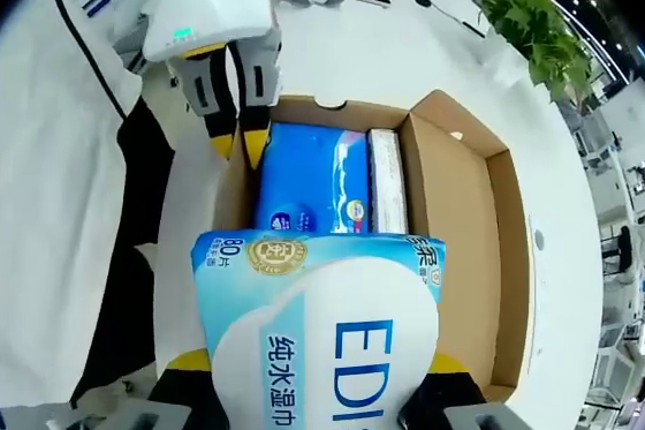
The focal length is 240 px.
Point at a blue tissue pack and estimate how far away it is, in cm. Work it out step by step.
Pixel: (313, 191)
Edge pixels: (261, 175), (368, 183)
Size in pixels = √((368 - 261)² + (183 - 175)²) = 107 px
True size ≈ 9.5 cm
Depth = focal length · true size / size in pixels = 240 · 9.5 / 107 = 21.3 cm
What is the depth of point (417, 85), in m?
0.319
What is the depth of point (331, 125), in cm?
21.2
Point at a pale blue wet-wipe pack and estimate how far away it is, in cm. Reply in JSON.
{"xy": [320, 322], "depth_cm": 6.5}
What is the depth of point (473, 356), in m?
0.187
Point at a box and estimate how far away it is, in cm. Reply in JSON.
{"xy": [464, 201], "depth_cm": 20.2}
